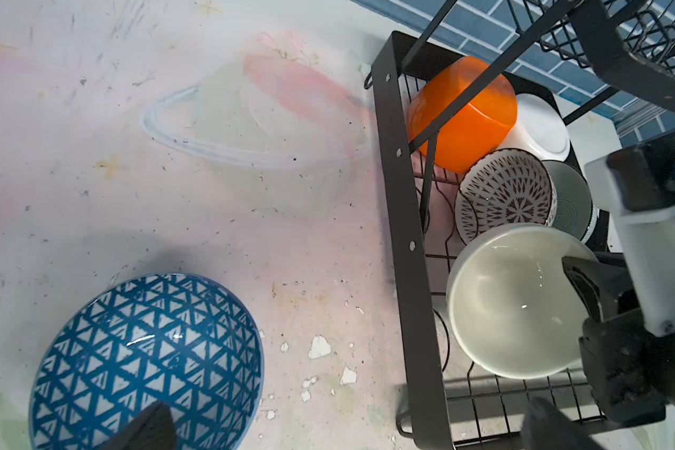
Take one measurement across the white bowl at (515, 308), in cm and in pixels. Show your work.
True size ≈ 10.1 cm
Edge pixels: (504, 376), (529, 224)
Size in pixels = √((529 - 504)² + (376 - 224)²) = 154 px
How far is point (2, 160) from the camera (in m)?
0.27
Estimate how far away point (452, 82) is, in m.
0.38
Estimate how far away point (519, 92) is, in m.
0.51
